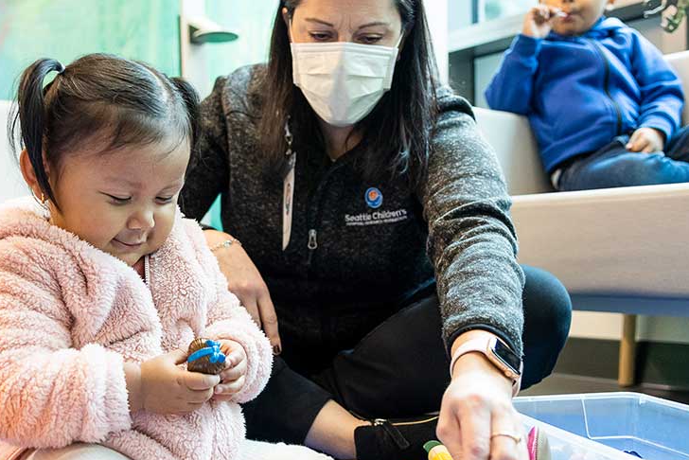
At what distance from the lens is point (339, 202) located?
1200mm

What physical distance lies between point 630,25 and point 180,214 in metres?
1.84

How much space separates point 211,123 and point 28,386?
605mm

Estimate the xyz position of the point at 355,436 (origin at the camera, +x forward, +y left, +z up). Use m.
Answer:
(1.14, -0.01, -0.26)

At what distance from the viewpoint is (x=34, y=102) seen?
82 cm

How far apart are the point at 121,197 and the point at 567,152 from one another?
1394 millimetres

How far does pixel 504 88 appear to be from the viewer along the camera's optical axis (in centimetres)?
213

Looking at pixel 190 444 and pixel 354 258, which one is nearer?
pixel 190 444

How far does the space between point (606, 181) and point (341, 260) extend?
84 centimetres

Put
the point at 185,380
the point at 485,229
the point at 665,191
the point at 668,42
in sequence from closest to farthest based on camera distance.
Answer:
the point at 185,380, the point at 485,229, the point at 665,191, the point at 668,42

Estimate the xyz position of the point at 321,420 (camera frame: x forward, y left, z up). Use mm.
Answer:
(1153, 30, -245)

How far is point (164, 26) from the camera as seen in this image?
3.15 metres

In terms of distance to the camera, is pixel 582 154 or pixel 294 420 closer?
pixel 294 420

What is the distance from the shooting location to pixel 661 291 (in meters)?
1.57

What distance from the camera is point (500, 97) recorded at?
84.7 inches

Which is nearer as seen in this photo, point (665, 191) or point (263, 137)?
point (263, 137)

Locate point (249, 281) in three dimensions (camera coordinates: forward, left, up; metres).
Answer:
(1.15, 0.12, -0.07)

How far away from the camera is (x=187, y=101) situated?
916mm

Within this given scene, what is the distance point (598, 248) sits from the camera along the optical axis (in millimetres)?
1651

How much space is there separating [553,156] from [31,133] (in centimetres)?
146

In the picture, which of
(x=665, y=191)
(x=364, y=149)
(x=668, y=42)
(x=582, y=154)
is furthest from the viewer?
(x=668, y=42)

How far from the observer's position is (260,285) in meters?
1.16

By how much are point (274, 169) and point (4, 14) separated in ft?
6.28
